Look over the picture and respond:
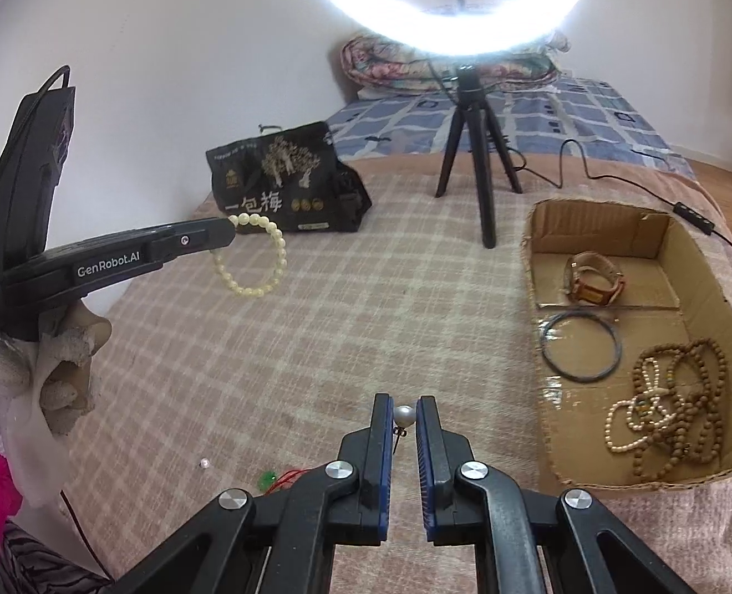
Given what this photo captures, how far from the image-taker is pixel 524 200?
1.324ft

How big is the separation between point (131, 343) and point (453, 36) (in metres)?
0.548

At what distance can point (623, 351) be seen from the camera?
0.217m

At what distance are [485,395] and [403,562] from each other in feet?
0.446

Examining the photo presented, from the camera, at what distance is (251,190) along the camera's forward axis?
0.463m

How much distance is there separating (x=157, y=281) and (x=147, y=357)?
0.176m

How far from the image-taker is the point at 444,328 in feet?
0.961

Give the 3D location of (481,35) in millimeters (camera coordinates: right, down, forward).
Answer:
(102, -254, 242)

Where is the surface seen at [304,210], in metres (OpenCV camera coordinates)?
(-0.083, -0.115, 0.440)

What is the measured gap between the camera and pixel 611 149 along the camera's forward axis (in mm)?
499

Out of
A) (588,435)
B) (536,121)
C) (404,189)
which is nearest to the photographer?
(588,435)

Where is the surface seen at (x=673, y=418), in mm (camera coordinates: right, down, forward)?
(217, 84, 156)

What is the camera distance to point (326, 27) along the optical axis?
3.043ft

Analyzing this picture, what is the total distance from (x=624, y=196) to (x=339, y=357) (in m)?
0.434

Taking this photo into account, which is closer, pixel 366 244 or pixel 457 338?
pixel 457 338

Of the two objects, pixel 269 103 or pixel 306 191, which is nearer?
pixel 306 191

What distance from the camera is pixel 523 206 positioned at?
395mm

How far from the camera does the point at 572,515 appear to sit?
0.160 ft

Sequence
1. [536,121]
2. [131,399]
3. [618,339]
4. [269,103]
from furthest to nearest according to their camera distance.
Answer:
[269,103]
[536,121]
[131,399]
[618,339]

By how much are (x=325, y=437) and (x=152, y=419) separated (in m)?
0.215

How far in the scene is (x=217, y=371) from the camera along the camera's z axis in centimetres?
32.8

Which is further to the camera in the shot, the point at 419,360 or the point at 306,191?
the point at 306,191

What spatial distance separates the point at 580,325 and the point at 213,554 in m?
0.293
